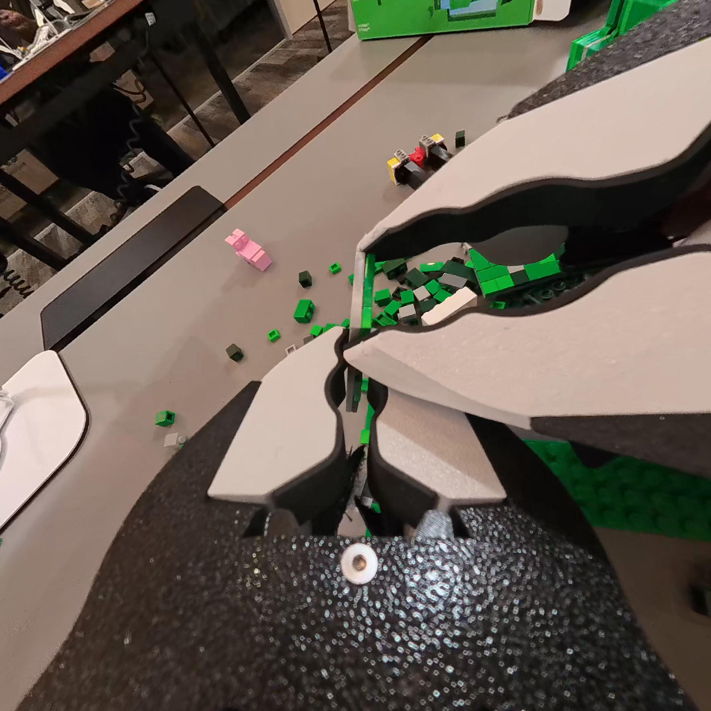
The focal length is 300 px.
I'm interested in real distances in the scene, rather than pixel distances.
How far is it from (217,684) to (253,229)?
0.335m

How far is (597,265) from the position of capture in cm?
9.5

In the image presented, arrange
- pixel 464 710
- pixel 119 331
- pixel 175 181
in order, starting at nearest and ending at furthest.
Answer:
pixel 464 710 < pixel 119 331 < pixel 175 181

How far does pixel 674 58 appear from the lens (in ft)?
0.199

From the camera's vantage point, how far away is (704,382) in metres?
0.048

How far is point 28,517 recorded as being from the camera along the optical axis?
226 mm

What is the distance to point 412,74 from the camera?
0.355 meters

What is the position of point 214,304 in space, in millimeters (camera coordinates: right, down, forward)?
(-129, -48, 275)

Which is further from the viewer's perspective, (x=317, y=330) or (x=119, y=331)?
(x=119, y=331)

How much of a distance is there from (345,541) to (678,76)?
0.363ft

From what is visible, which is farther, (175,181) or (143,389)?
(175,181)

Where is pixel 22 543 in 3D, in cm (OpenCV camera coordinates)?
(-23.8, 13.3, 21.6)

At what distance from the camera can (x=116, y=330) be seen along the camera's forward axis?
0.306 m

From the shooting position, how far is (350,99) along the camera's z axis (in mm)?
381

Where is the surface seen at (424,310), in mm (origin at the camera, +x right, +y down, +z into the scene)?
(44, -28, 189)

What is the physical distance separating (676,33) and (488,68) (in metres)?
0.343

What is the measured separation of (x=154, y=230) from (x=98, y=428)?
26.3 centimetres

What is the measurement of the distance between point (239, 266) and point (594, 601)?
1.018 ft

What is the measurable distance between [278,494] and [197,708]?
0.031 metres

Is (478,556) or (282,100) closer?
(478,556)

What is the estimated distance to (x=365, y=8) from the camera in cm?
41.1

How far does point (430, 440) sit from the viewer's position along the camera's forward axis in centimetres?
7.7

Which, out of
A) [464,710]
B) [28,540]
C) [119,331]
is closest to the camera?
[464,710]
